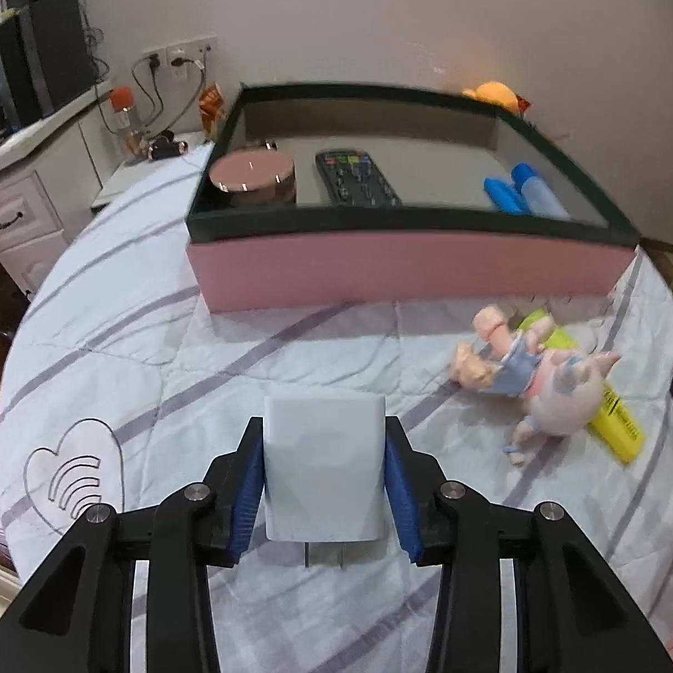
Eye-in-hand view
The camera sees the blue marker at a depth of 22 centimeters.
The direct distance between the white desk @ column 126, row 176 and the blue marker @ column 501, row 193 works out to 100 centimeters.
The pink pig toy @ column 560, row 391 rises 5 centimeters from the tabletop.
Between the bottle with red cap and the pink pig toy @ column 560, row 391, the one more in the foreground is the pink pig toy.
